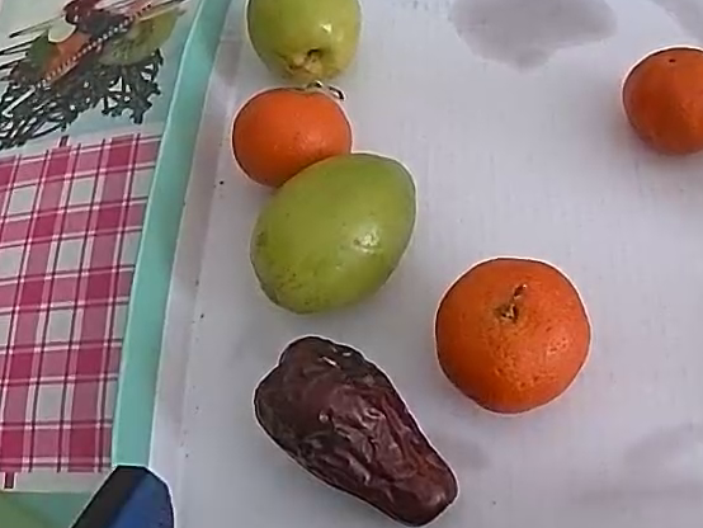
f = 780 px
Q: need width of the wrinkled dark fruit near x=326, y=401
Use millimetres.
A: The wrinkled dark fruit near x=326, y=401: about 28 mm.
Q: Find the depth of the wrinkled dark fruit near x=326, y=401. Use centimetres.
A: 17.7 cm or so.
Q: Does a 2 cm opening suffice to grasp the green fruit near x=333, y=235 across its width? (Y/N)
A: N
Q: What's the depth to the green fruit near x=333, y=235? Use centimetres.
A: It's about 19.7 cm away.
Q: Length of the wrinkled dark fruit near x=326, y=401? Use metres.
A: It's about 0.053 m long.
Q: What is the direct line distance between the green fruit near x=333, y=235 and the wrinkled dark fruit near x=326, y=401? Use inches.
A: I get 1.7 in.
